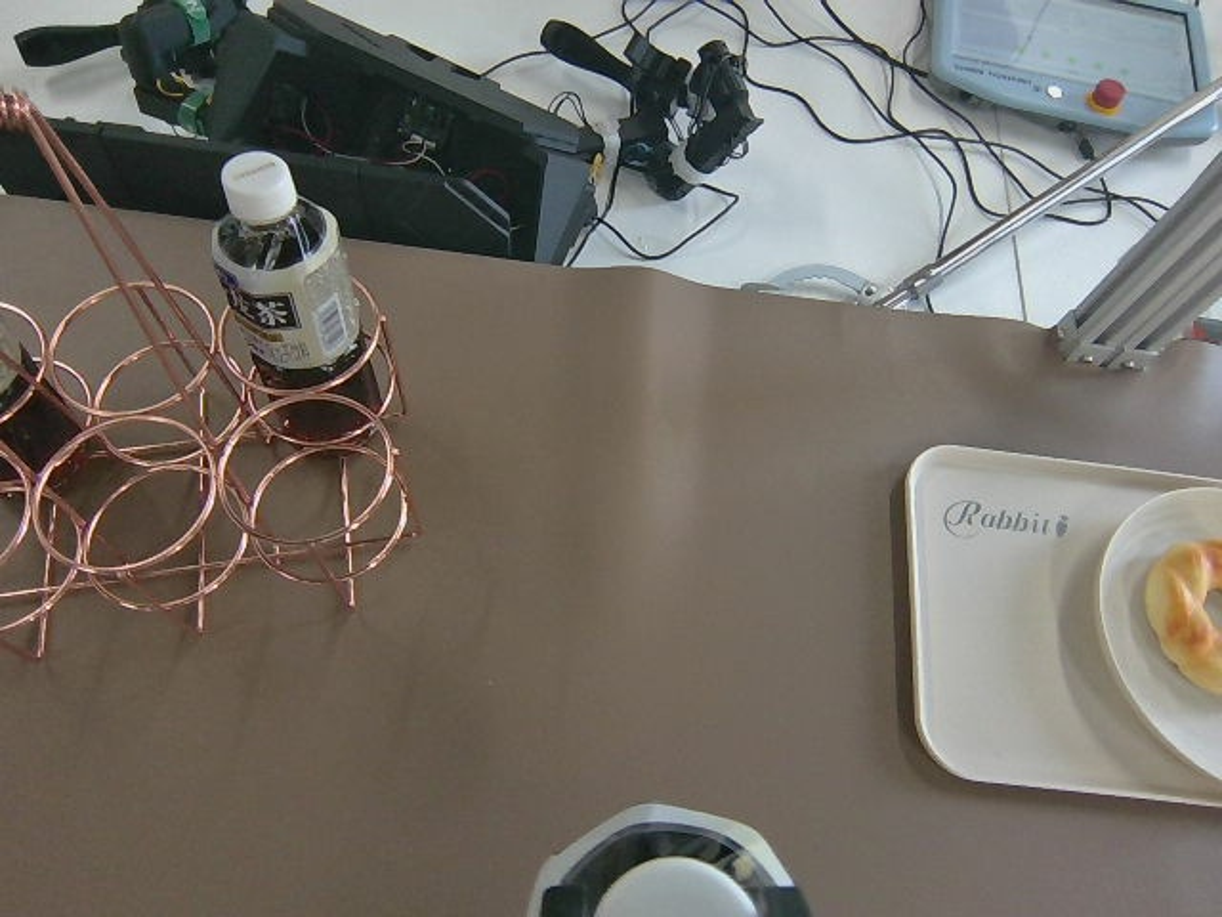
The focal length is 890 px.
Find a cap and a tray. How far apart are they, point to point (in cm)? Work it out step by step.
Cap: pixel (256, 180), depth ≈ 40.2 cm
Tray: pixel (1024, 705), depth ≈ 54.7 cm
Difference across the image ≈ 49.9 cm
Depth difference = 54.7 − 40.2 = 14.5 cm
Straight-line distance = √(difference across the image² + depth difference²) = √(49.9² + 14.5²) = 52.0 cm
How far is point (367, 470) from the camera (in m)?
0.582
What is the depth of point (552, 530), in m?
0.574
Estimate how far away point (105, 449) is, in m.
0.572
